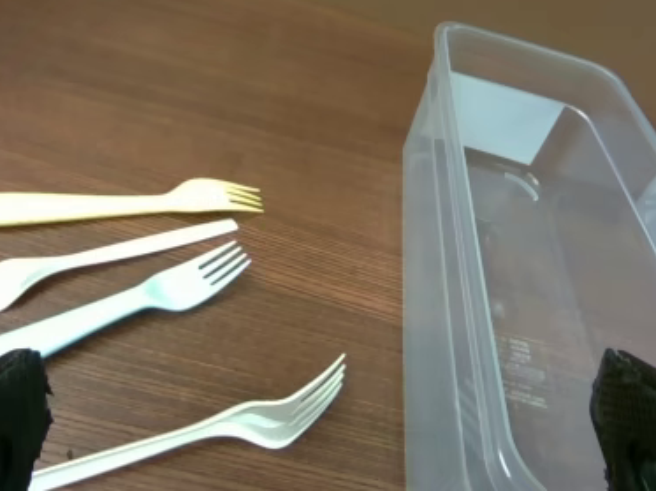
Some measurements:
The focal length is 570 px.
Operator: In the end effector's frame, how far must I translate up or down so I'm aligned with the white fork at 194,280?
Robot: down 4.1 inches
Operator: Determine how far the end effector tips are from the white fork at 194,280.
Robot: around 8.2 inches
